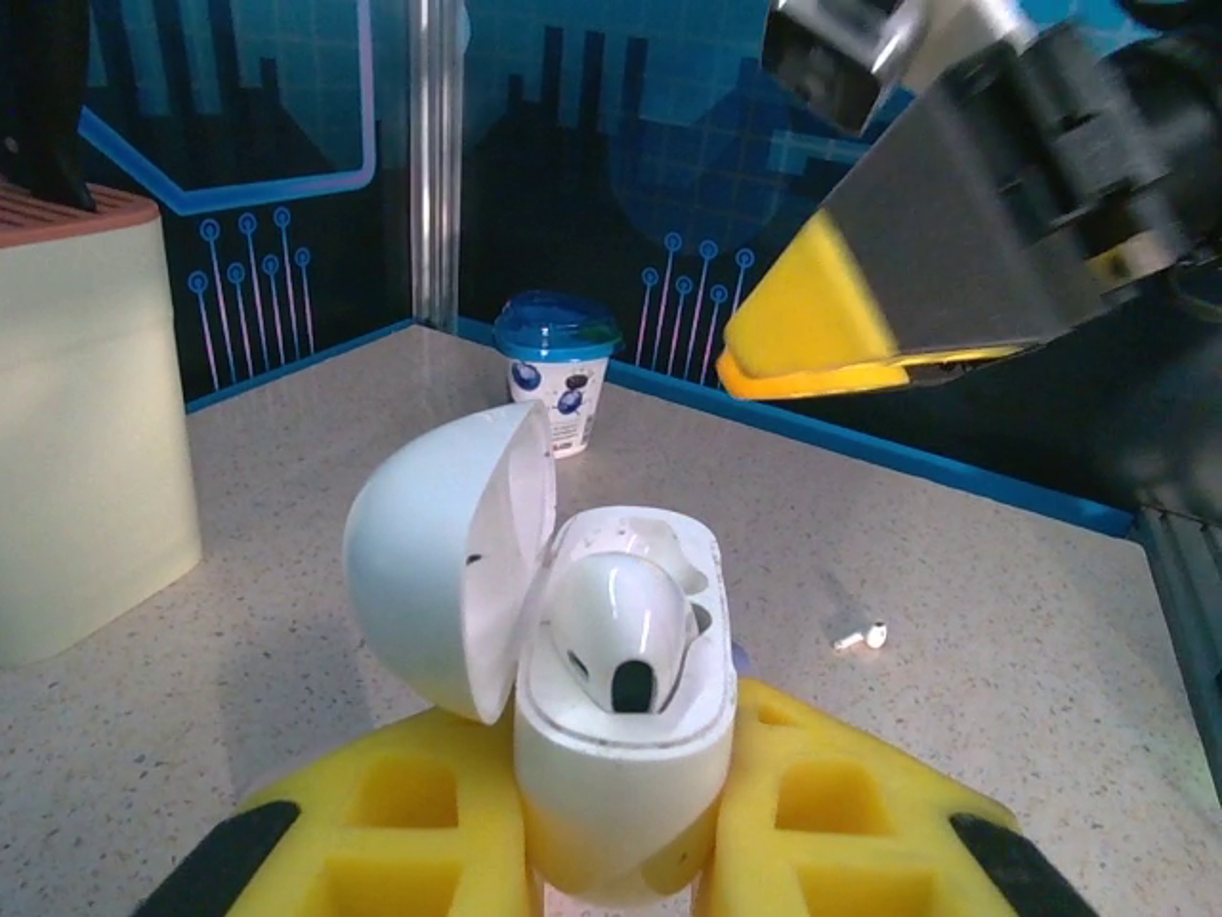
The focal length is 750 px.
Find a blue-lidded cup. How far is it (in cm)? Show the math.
Location: (556, 363)
Edge pixels: (504, 356), (600, 387)
Size in pixels = sqrt((600 - 504)^2 + (387 - 356)^2) = 101 px
True size: about 7.8 cm
Depth = focal length * true size / size in pixels = 750 * 7.8 / 101 = 57.9 cm
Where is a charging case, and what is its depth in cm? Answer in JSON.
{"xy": [632, 767], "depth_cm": 5.8}
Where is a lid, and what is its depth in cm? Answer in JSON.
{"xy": [443, 564], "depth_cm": 6.0}
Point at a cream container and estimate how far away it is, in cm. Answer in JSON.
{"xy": [84, 440], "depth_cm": 33.9}
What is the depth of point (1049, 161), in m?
0.16
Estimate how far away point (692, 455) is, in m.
0.62
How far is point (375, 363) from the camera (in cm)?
70.8
